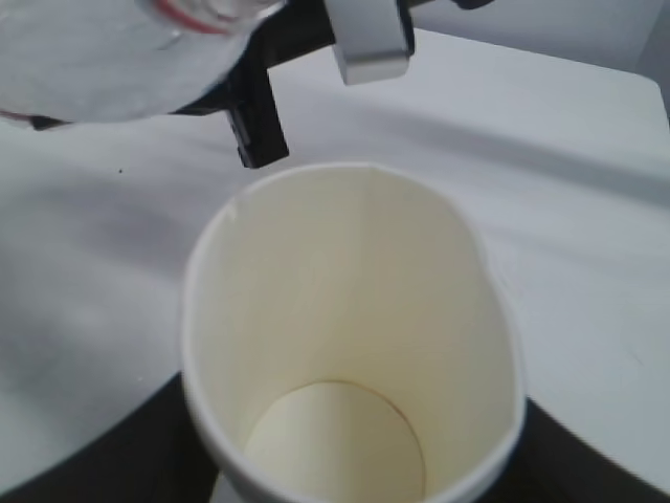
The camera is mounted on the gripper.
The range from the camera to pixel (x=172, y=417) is 0.09 m.
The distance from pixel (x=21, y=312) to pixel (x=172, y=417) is 0.21 m.
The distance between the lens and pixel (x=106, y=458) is 0.07 m.
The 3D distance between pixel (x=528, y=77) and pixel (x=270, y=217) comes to 0.56 m.
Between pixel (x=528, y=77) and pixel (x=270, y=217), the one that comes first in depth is pixel (x=270, y=217).
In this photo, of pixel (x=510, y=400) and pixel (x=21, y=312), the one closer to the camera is pixel (x=510, y=400).
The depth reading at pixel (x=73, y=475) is 0.07 m.
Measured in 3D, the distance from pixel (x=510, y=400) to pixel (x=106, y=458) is 0.07 m.
